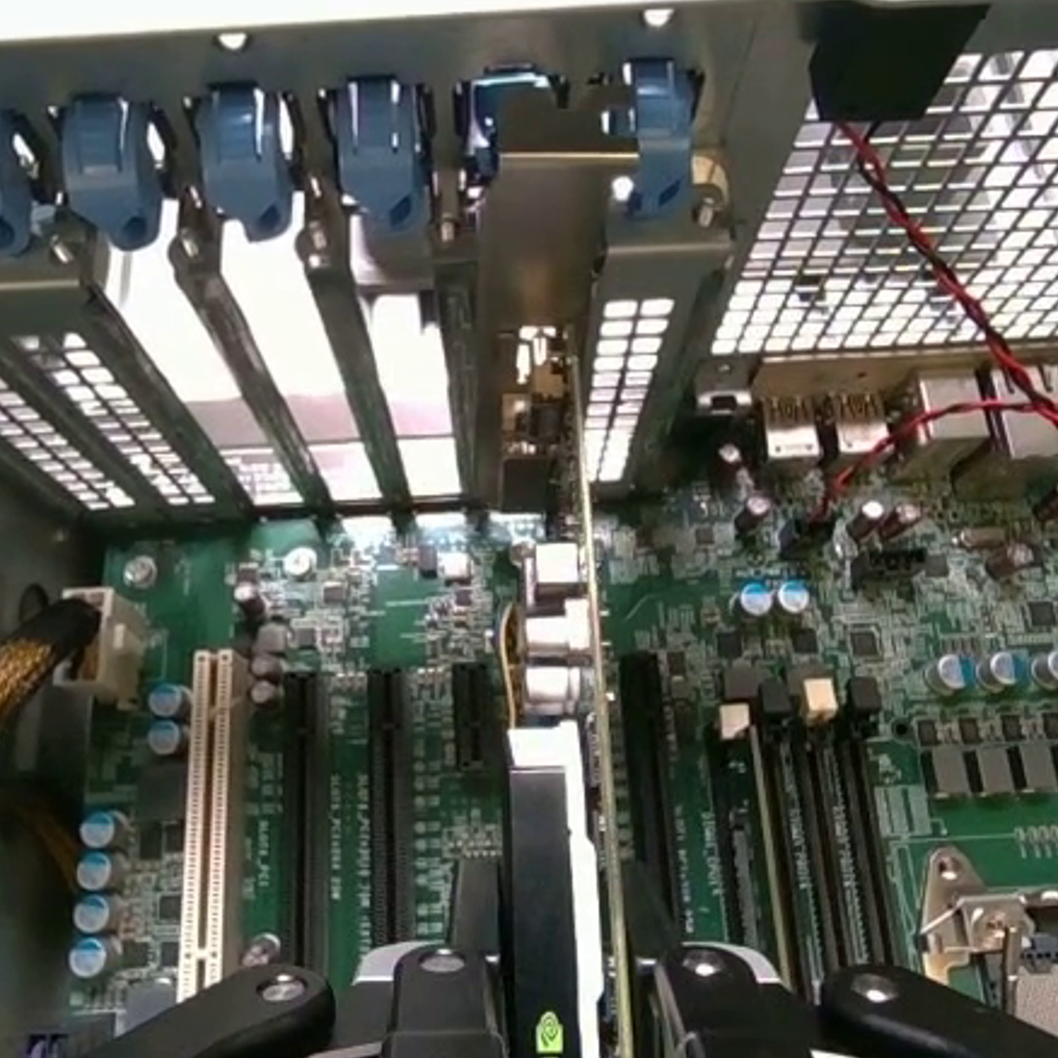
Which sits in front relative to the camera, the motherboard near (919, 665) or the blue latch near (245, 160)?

blue latch

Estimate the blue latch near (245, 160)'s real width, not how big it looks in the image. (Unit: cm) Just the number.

1.2

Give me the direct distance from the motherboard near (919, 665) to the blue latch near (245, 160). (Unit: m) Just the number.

0.192

